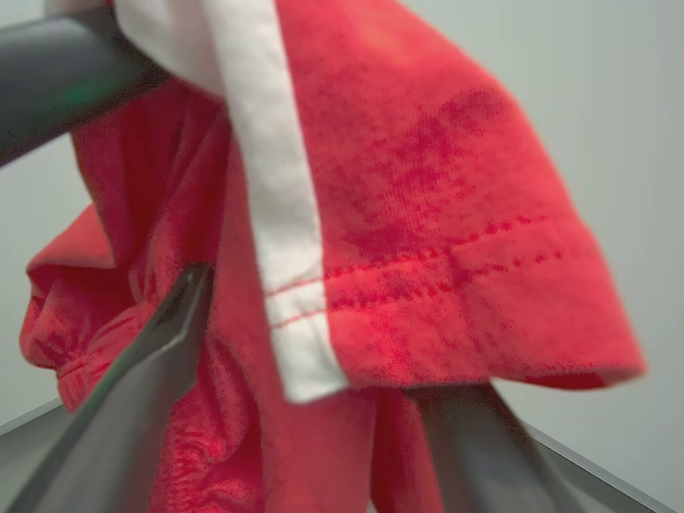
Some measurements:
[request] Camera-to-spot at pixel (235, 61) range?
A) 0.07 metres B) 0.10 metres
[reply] A)
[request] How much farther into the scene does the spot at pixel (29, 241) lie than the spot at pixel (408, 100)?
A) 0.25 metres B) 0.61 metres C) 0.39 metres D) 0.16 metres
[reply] C)
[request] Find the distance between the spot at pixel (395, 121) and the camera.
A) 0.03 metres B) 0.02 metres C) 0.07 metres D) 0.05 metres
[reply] C)
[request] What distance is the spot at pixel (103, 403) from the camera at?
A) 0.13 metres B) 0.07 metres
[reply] B)
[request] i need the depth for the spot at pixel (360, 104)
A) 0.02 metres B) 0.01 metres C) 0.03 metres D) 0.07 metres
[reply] D)
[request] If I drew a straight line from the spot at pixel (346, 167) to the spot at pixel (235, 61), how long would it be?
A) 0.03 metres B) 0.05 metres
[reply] A)
